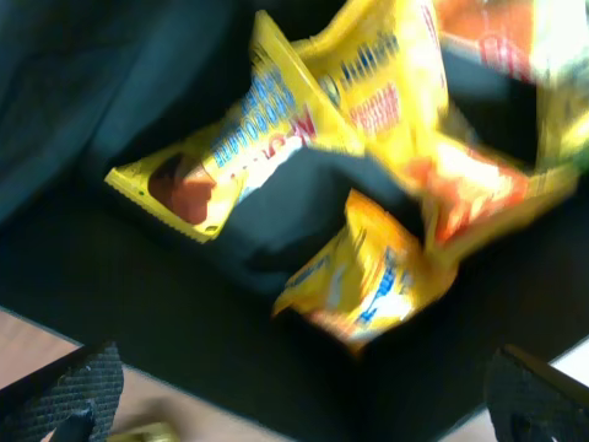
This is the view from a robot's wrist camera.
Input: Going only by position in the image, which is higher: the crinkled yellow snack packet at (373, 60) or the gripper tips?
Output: the crinkled yellow snack packet at (373, 60)
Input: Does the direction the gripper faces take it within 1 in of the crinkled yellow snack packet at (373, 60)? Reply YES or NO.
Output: NO
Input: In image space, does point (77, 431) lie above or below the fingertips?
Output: below
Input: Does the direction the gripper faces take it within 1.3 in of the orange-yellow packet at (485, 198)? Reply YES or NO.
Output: NO
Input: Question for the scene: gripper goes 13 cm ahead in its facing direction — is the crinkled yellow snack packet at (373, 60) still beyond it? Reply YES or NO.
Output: NO
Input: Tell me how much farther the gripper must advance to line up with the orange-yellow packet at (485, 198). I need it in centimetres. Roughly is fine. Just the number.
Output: 6
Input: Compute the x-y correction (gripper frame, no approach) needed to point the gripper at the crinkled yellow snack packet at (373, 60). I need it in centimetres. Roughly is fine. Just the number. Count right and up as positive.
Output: (2, 6)
